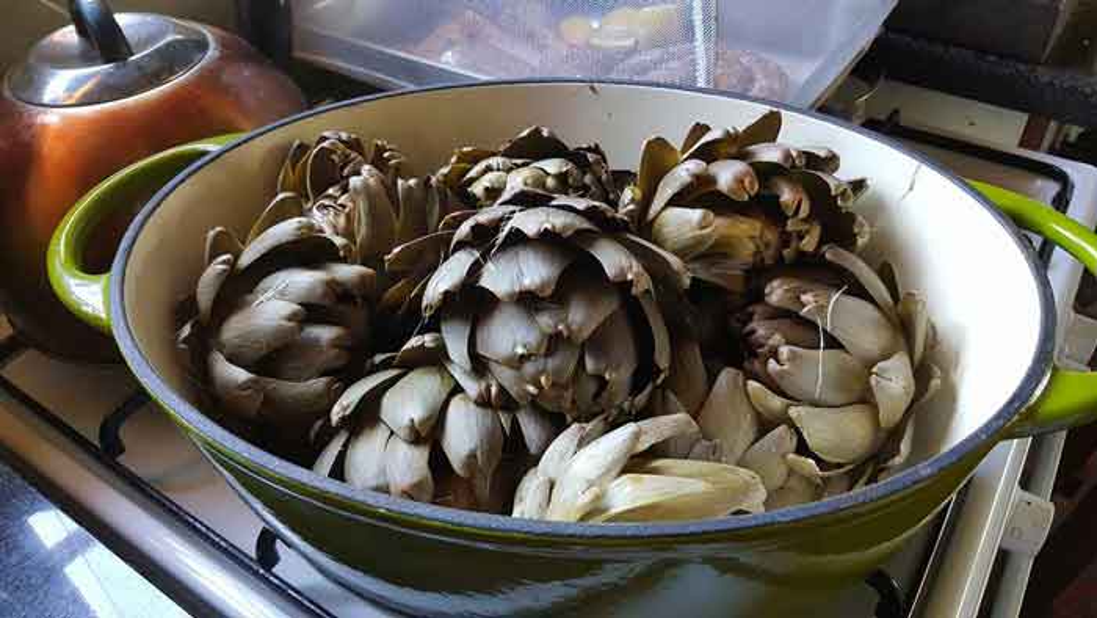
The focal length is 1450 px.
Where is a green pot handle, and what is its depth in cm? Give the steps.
Position in the image: (94, 212)
Opposite edges: (57, 295), (223, 135)
Apparent size = √((223 - 57)² + (295 - 135)²) = 231 px
True size ≈ 8.0 cm
Distance from the camera = focal length × true size / apparent size = 1450 × 8.0 / 231 = 50.2 cm
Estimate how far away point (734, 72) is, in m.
0.646
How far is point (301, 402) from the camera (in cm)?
47.3
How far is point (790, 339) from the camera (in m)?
0.486
